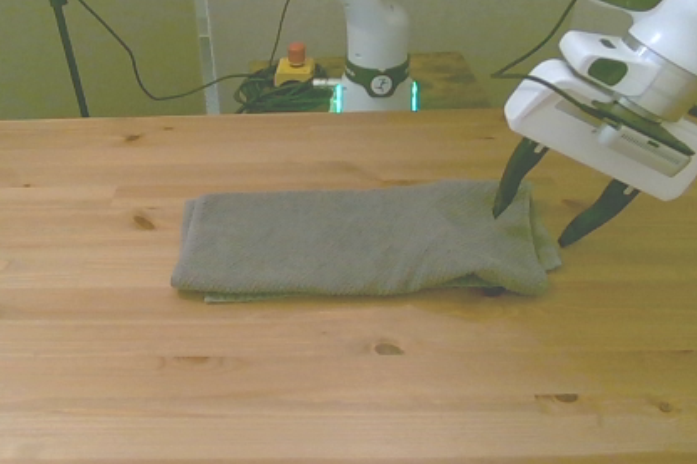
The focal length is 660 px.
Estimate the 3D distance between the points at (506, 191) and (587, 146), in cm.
8.9
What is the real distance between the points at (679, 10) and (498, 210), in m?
0.249
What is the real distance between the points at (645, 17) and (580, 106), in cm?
9.4
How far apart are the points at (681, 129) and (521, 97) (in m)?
0.151
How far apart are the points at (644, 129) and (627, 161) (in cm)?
3.5
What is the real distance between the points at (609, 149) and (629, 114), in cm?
4.5
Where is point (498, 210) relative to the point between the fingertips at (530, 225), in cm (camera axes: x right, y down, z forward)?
-4.1, -1.8, -1.9
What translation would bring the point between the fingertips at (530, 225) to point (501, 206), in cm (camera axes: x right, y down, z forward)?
-3.8, -2.1, -2.1
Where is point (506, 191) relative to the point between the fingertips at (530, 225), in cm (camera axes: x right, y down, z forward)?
-3.6, -3.8, -3.1
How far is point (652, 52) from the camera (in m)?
0.579
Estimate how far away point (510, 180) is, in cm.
68.2
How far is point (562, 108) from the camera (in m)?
0.625
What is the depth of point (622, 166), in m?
0.648
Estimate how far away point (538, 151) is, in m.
0.657
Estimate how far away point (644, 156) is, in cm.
64.1
